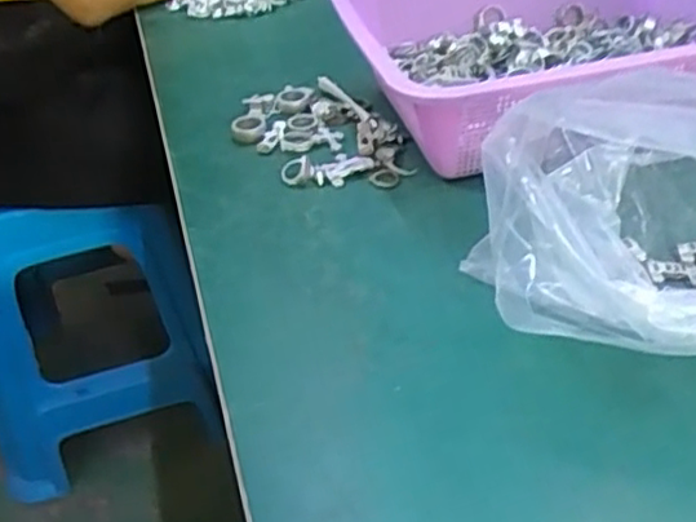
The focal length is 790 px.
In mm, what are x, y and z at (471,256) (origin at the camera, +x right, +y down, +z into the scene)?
(70, -3, 445)

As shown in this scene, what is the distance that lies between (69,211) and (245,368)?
69.1 cm

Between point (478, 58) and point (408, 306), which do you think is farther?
point (478, 58)

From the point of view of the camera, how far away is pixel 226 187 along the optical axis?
53.3 centimetres

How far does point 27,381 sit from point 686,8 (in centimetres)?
97.2

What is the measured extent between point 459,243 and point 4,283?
30.95 inches

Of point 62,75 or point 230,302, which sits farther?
point 62,75

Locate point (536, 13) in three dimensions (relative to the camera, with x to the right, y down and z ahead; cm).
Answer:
(16.2, -21.3, 66.9)

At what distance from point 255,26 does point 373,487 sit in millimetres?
567

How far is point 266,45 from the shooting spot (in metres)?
0.748

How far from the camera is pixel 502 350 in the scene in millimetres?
399

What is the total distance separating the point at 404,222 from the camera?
48.8 cm

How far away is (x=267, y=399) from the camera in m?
0.384

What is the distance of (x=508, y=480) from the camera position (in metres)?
0.341

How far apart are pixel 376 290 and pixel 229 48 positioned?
0.400 m

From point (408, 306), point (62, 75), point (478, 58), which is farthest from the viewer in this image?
point (62, 75)

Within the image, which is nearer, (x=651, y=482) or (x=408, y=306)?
(x=651, y=482)

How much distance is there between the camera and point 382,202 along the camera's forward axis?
507mm

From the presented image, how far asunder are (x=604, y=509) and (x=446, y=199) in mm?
236

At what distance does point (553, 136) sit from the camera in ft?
1.332

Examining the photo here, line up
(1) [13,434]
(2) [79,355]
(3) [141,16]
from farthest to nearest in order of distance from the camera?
(2) [79,355] > (1) [13,434] > (3) [141,16]

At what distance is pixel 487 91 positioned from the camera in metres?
0.455

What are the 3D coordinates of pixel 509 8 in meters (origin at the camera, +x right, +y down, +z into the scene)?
(0.137, -0.214, 0.660)
